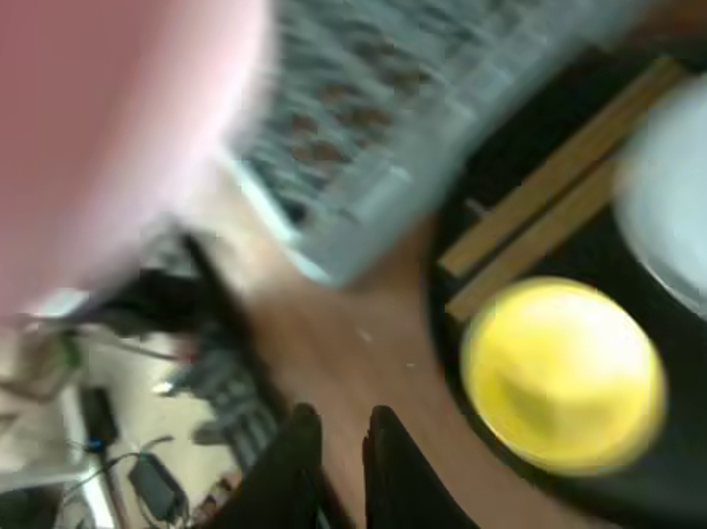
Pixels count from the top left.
The real width of the yellow bowl is roughly 0.142 metres.
Measured from the camera, the yellow bowl is 0.381 metres away.
